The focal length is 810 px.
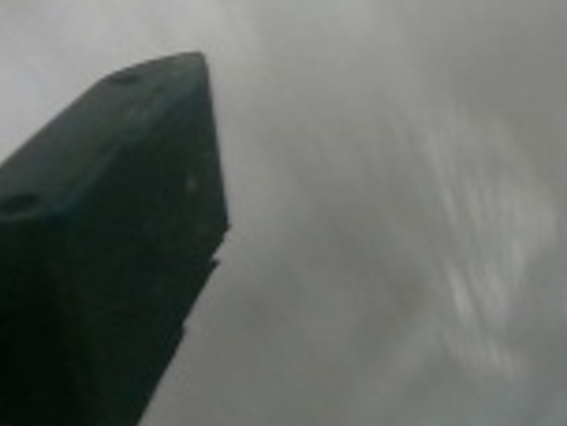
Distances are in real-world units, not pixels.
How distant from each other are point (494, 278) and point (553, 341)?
0.01m

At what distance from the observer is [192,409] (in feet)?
0.34

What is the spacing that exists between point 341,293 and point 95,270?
38mm

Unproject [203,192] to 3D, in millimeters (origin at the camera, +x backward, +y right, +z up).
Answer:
(-104, -9, 3)

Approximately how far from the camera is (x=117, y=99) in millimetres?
94

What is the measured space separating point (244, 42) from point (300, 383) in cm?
5.0

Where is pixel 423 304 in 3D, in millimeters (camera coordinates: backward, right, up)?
(-106, 18, -12)

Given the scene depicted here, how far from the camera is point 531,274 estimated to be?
10.6cm

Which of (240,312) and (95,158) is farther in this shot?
(240,312)

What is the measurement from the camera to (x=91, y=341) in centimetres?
7.8

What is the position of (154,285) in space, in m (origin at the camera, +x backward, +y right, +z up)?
(-0.089, -0.013, -0.007)

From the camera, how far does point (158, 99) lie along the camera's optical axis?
0.09 meters

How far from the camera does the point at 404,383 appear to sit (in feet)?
0.34

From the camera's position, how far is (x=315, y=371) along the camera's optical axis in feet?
0.34

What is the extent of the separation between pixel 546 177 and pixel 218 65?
50mm

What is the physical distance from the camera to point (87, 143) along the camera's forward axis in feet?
0.28

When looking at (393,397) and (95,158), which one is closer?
(95,158)

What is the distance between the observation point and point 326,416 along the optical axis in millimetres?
101

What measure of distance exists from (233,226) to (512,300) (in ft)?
0.13

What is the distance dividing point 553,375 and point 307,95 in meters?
0.05
